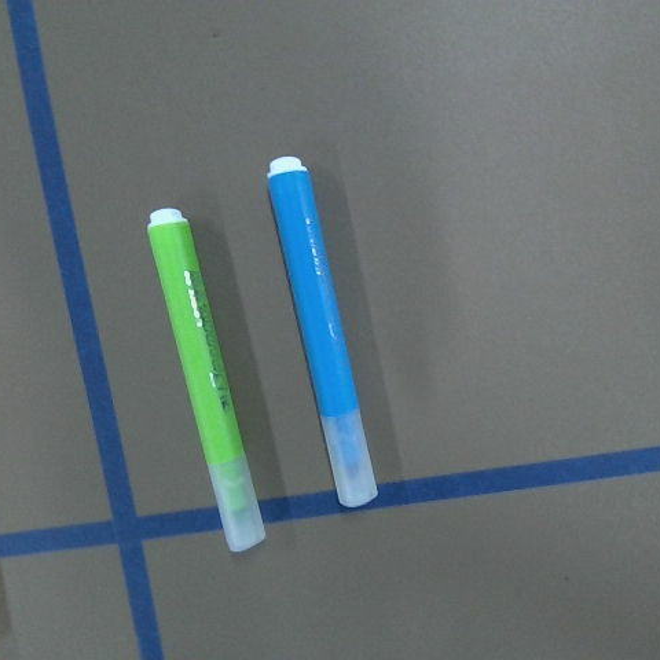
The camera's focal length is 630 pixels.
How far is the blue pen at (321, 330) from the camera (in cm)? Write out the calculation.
True size ≈ 13.7 cm
Opposite edges: (284, 157), (360, 507)
Size in the image = sqrt((360 - 284)^2 + (507 - 157)^2) = 358 px
Depth = focal length * true size / size in the image = 630 * 13.7 / 358 = 24.1 cm
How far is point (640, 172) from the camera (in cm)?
24.4
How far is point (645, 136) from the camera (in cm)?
24.3
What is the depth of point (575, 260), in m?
0.248
